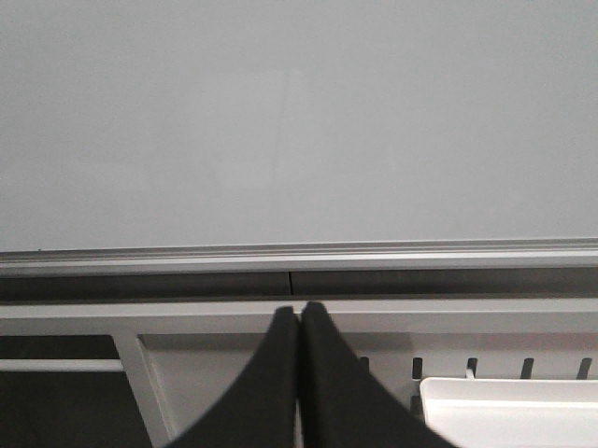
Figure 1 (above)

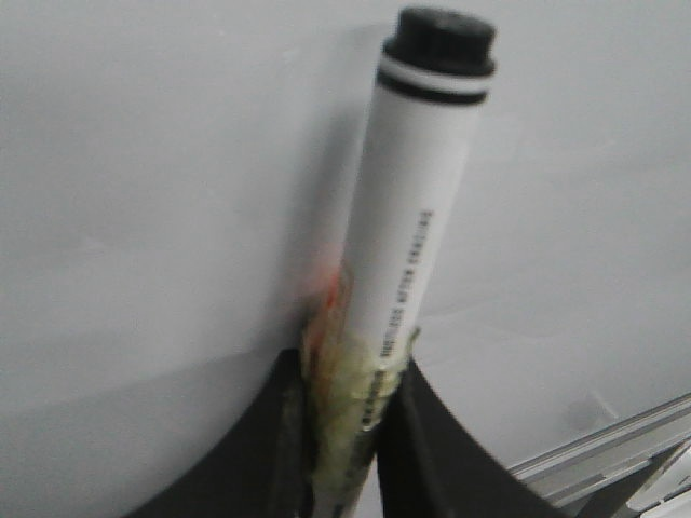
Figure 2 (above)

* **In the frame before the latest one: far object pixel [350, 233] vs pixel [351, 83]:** pixel [350, 233]
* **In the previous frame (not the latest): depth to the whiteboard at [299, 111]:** 10.1 inches
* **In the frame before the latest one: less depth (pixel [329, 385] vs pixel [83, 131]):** pixel [329, 385]
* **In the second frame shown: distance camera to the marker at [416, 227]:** 3.1 inches
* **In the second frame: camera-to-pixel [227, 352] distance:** 4.1 inches
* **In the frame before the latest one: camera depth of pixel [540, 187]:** 10.5 inches
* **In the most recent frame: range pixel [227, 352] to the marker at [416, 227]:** 1.9 inches
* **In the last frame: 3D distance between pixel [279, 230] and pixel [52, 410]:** 2.0 inches
